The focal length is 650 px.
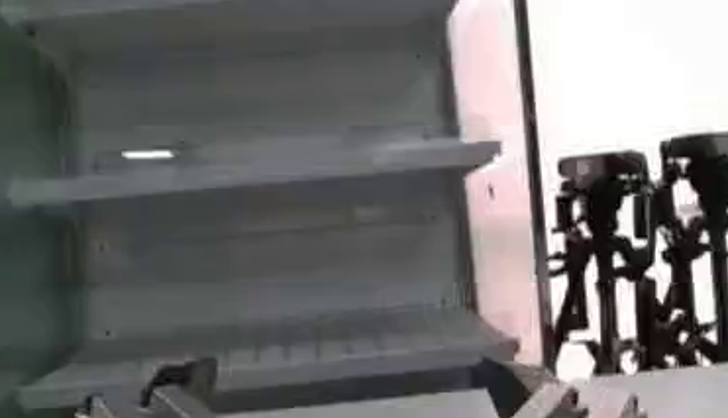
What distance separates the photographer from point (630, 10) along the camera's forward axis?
71.62 inches

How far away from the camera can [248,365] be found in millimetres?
1157

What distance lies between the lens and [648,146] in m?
1.826

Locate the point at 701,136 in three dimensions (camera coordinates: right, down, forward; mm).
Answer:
(698, -151, 1404)

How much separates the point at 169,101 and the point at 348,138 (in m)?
0.431

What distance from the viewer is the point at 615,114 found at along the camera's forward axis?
181.0 cm

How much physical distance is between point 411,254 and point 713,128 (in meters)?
0.970

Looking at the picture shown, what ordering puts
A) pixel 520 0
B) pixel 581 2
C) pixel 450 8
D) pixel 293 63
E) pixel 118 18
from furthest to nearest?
1. pixel 581 2
2. pixel 293 63
3. pixel 450 8
4. pixel 118 18
5. pixel 520 0

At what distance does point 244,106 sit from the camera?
1.522m

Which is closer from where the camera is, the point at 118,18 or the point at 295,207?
the point at 118,18

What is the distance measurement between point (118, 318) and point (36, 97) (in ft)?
1.715

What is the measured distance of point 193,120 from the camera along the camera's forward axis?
59.33 inches

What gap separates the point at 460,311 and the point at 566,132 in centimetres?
62.5

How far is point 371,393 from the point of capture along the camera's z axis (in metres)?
1.449

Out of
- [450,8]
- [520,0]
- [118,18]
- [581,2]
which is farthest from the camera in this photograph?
[581,2]

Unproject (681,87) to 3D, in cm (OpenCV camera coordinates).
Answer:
(86.4, -33.3, 184.4)

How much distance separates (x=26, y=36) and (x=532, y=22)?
4.092 feet

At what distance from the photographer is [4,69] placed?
117.3cm

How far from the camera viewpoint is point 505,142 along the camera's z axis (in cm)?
129.6

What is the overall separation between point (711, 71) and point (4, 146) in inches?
70.32

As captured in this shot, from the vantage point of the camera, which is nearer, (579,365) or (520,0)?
(520,0)

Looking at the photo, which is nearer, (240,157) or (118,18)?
(118,18)

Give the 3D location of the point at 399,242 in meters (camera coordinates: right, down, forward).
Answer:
(0.078, 0.078, 1.527)
